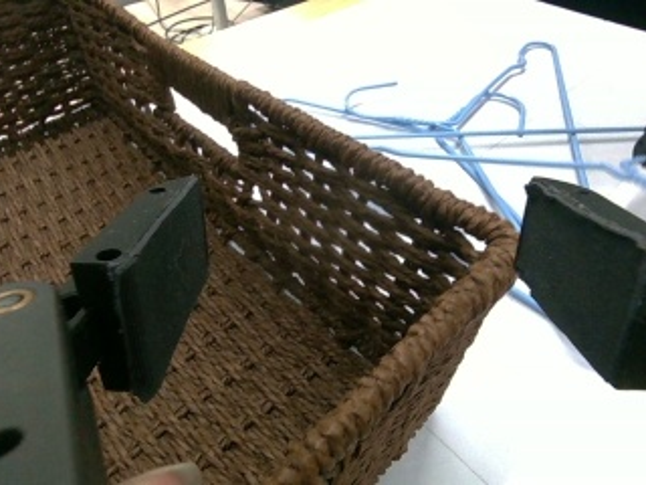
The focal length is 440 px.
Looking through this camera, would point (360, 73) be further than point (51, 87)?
Yes

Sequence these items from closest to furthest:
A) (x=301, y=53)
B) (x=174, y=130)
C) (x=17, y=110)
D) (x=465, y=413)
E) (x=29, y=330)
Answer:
(x=29, y=330)
(x=465, y=413)
(x=174, y=130)
(x=17, y=110)
(x=301, y=53)

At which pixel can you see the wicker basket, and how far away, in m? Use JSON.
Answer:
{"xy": [392, 372], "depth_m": 0.097}

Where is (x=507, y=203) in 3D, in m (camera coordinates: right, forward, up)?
(0.133, 0.311, 0.028)

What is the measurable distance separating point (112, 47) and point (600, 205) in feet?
1.04

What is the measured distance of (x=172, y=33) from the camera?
2040 millimetres

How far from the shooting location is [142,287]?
0.252ft

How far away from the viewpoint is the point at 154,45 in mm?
246

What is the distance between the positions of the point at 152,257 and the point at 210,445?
0.491 feet

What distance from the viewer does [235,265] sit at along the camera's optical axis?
270 mm

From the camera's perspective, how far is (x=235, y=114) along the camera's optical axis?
0.708ft

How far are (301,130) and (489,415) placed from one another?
0.16m

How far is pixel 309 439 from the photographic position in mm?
89

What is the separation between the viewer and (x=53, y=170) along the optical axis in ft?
1.10

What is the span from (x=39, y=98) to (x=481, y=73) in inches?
15.86

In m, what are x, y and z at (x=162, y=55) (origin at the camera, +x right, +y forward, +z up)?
(-0.089, 0.245, 0.104)

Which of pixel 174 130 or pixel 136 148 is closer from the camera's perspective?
pixel 174 130

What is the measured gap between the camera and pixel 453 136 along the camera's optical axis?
0.36 m
